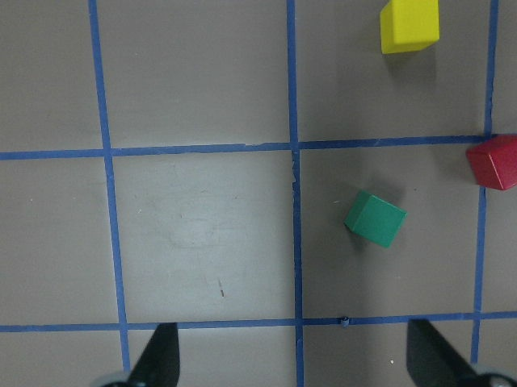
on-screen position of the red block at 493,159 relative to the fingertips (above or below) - above
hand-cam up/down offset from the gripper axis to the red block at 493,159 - up 6.8 centimeters
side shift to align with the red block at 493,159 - right 24.9 centimeters
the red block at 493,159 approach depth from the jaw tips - 27.5 centimeters
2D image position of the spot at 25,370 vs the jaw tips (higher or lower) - lower
